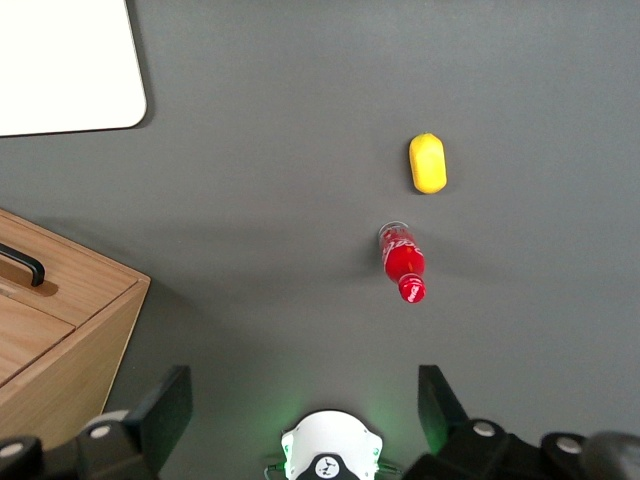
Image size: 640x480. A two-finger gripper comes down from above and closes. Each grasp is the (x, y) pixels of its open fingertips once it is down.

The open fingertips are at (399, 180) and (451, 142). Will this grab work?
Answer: Yes

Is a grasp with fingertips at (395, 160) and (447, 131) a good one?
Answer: Yes

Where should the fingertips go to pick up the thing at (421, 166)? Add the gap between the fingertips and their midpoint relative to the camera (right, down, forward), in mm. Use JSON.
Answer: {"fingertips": [[402, 167], [447, 158]], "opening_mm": 63, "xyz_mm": [140, -109, 539]}

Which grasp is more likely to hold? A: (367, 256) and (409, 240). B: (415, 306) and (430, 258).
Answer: B

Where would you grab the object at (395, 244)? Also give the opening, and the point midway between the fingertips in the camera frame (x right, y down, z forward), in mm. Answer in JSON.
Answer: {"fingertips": [[387, 283], [427, 268]], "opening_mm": 49, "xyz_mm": [95, 41, 443]}

